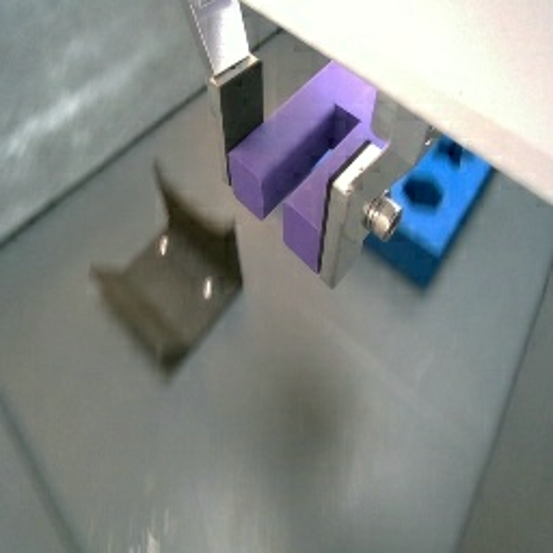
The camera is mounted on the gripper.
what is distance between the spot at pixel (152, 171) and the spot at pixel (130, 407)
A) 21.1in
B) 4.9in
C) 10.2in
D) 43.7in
C
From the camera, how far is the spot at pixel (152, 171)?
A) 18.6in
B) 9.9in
A
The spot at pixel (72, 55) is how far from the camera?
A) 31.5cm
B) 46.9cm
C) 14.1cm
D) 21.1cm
B
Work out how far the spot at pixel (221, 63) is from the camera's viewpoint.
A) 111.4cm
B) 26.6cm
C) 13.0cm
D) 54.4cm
C
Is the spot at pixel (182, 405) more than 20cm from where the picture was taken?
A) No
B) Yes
B
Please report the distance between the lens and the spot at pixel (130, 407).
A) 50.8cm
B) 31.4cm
B
